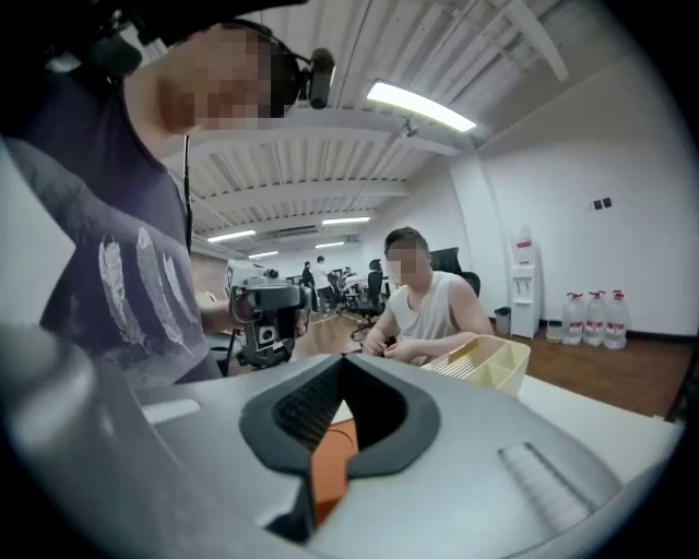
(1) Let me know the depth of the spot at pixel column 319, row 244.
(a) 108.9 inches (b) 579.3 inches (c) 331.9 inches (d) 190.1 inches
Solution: (d)
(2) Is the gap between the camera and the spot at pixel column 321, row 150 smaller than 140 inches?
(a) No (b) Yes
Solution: (b)
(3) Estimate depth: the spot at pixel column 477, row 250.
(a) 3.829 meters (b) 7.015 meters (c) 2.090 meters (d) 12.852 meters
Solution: (c)
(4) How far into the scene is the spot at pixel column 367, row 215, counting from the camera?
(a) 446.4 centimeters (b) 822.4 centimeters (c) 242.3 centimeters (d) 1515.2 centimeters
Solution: (a)
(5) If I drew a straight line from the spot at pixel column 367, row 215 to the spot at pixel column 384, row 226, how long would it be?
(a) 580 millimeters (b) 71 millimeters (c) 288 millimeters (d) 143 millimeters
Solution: (a)
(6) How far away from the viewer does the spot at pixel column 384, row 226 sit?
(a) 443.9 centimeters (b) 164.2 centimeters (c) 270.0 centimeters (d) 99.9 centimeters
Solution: (a)
